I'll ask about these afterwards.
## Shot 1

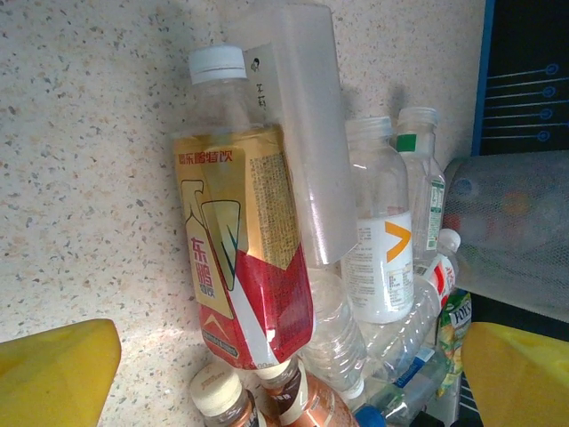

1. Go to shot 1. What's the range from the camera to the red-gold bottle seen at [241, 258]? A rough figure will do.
18 centimeters
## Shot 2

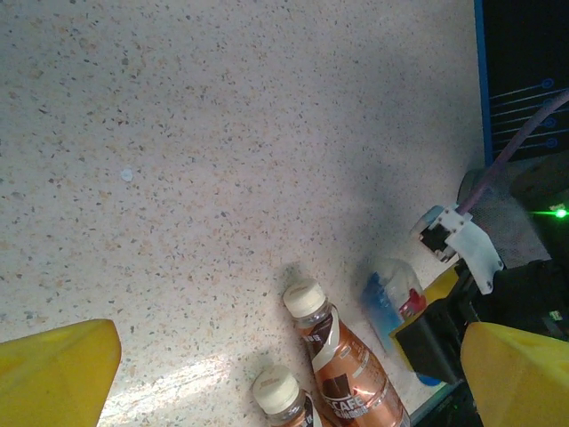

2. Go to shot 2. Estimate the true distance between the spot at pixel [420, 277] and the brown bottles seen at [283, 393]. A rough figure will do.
27 centimeters
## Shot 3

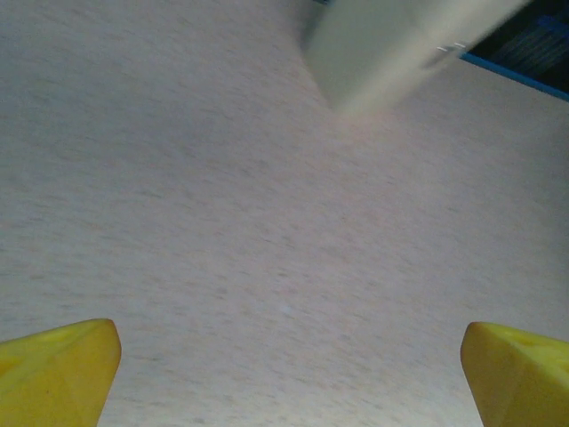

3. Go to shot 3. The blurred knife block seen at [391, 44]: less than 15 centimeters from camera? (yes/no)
no
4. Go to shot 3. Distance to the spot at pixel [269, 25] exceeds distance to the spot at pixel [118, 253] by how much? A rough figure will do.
14 centimeters
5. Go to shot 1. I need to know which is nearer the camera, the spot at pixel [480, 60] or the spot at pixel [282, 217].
the spot at pixel [282, 217]
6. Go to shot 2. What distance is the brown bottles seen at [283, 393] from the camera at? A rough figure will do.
25 centimeters
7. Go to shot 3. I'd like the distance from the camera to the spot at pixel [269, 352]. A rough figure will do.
32 centimeters
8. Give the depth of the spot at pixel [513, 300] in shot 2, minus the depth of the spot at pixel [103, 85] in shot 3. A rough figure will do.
-8 centimeters
